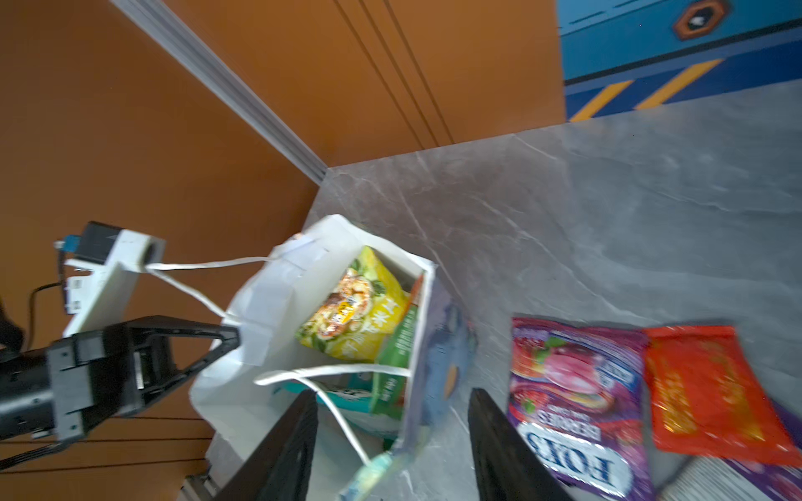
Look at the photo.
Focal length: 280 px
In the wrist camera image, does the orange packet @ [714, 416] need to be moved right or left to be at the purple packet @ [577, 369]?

Left.

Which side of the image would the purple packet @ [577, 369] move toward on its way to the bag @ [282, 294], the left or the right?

Left.

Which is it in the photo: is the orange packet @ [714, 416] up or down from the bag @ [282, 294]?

Down.

